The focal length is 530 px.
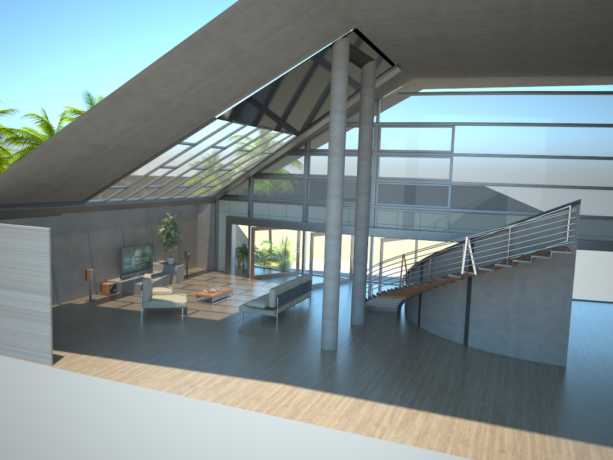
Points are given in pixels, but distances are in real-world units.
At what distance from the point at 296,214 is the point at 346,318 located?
5.50 metres

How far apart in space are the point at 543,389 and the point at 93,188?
454 inches

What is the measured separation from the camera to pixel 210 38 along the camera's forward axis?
9076 millimetres

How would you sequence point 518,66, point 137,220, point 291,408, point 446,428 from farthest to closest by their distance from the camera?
point 137,220, point 518,66, point 291,408, point 446,428

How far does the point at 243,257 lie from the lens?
71.5 feet

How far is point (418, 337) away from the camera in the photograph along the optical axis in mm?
13316

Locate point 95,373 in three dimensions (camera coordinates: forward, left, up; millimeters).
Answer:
(10288, 4089, -2778)

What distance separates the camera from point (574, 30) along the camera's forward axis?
36.2 feet

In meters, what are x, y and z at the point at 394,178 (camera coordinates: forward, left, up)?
(17.60, -2.91, 1.70)

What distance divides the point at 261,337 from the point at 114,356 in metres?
3.42

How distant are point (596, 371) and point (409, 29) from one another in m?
8.32

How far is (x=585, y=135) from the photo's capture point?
16.0 m

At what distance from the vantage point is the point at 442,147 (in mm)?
17015

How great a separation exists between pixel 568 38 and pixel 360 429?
940 cm

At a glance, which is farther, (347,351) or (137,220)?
(137,220)

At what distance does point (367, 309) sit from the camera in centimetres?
1597

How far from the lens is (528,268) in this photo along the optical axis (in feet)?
38.4

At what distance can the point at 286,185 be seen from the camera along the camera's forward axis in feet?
63.4

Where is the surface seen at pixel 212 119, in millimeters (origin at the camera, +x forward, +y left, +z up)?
(12678, 2237, 2638)

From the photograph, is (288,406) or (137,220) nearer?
(288,406)

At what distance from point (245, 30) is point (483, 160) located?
9999 millimetres

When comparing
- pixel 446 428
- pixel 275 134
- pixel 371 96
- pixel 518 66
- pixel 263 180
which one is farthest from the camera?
pixel 263 180

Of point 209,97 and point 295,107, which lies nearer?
point 209,97
